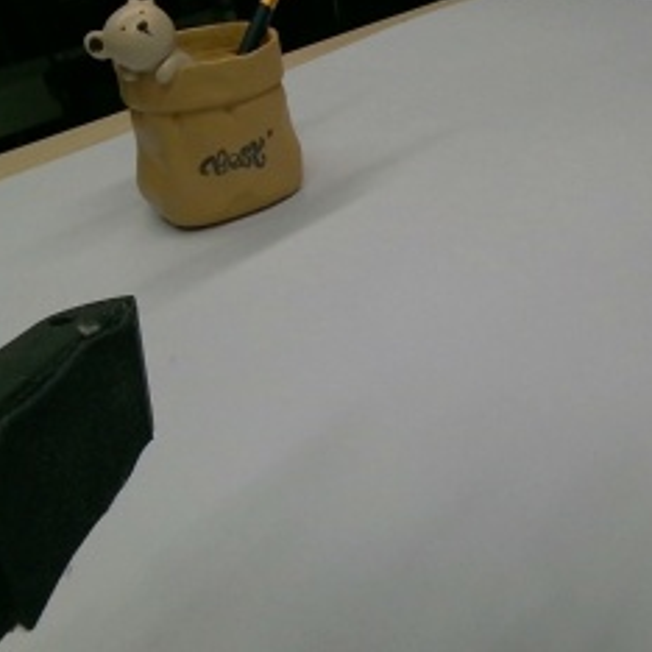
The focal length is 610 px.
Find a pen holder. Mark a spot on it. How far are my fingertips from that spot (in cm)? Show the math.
Where the fingertips would meet: pixel (458, 352), depth ≈ 11.2 cm
Pen holder: pixel (213, 126), depth ≈ 27.3 cm
Ahead = object depth - fingertip depth = 27.3 - 11.2 = 16.1 cm
Right of the fingertips ≈ -9.6 cm
Down from the fingertips ≈ -9.3 cm
Total distance = √(ahead² + right² + down²) = √(16.1² + (-9.6)² + (-9.3)²) = 20.9 cm
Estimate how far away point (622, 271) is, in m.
0.25
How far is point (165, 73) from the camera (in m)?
0.25
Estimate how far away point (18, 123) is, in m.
1.46
